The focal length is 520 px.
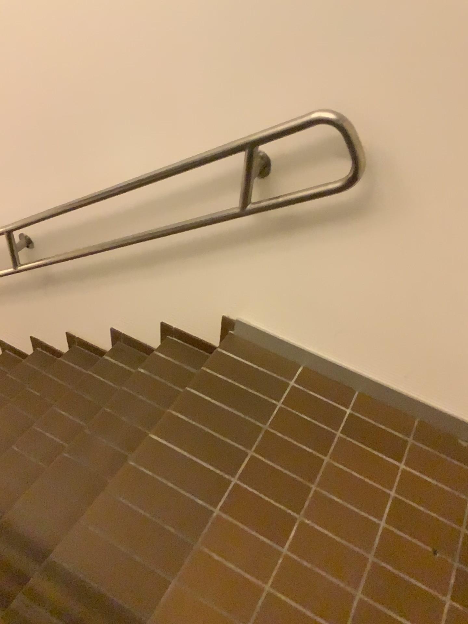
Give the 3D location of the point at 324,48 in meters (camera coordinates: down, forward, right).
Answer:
(-0.60, 1.20, 0.21)

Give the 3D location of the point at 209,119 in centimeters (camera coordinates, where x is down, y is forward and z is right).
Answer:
(-52, 145, -7)

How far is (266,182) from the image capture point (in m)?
1.49

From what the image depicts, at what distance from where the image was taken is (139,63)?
1462 millimetres

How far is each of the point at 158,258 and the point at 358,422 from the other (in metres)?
0.91

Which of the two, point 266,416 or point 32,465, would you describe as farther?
point 32,465

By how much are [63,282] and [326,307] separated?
127 cm

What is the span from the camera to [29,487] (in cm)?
171

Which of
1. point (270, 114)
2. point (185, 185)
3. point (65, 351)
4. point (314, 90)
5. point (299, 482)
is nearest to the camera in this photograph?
point (314, 90)

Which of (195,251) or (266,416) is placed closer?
(266,416)

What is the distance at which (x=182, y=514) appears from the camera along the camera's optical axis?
1.40 metres

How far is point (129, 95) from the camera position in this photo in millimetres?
1537

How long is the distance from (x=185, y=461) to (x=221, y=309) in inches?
23.0

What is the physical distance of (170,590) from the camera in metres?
1.26

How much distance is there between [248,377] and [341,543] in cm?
61

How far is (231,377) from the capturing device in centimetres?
178

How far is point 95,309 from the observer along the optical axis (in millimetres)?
2311

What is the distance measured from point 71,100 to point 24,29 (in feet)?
0.78

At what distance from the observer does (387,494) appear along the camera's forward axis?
1.50 meters

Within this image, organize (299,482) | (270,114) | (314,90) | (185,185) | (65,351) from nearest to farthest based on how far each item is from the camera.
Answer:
(314,90), (270,114), (299,482), (185,185), (65,351)

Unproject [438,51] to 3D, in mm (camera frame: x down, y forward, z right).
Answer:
(-534, 1082, 432)

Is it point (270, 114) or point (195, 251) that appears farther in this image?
point (195, 251)

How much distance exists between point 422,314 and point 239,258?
23.6 inches
